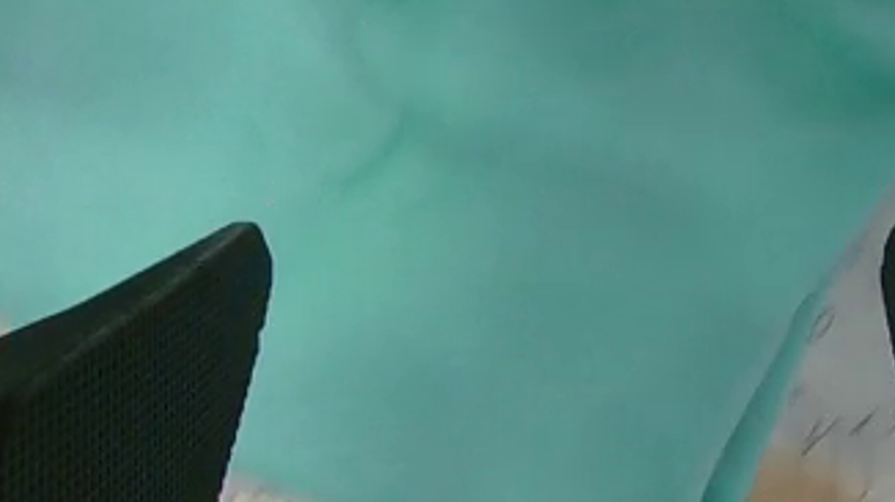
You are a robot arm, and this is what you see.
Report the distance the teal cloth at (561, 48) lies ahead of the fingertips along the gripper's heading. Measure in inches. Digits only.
3.1

